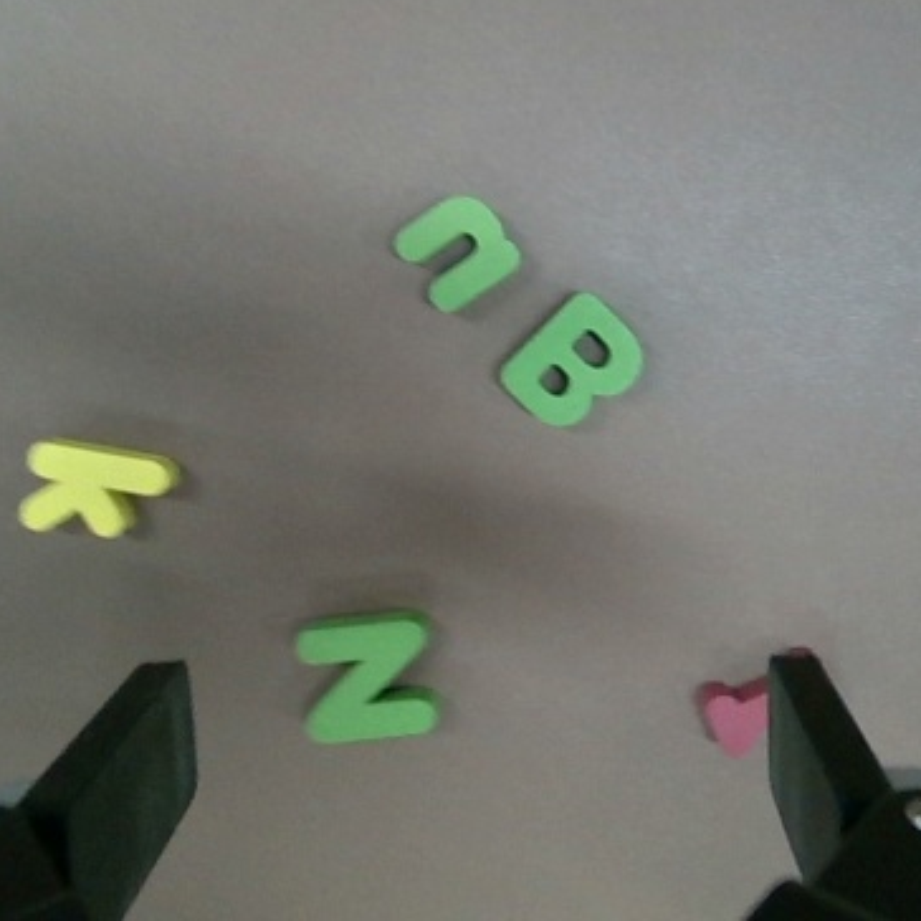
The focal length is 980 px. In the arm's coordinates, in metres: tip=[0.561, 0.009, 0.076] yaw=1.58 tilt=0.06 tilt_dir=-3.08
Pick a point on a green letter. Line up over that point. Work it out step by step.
Green letter: at (550, 358)
Going straight down, the gripper lands at: (502, 539)
Error right in the picture ≈ 0.013 m
Error up in the picture ≈ 0.047 m
Picture right, in the arm's axes = (cos(yaw), sin(yaw)) = (cos(1.58), sin(1.58)) = (-0.009, 1.000)
Picture up, in the arm's axes = (-sin(yaw), cos(yaw)) = (-1.000, -0.009)
Move = error right × picture right + error up × picture up = 0.013 × (-0.009, 1.000) + 0.047 × (-1.000, -0.009) = (-0.047, 0.013) m
New position = tip + move = (0.561, 0.009) + (-0.047, 0.013) = (0.514, 0.022) m
Distance to move = √((-0.047)² + 0.013²) = 0.049 m
Lined up before moving (within 0.02 m)? 0.049 ≥ 0.02, so no
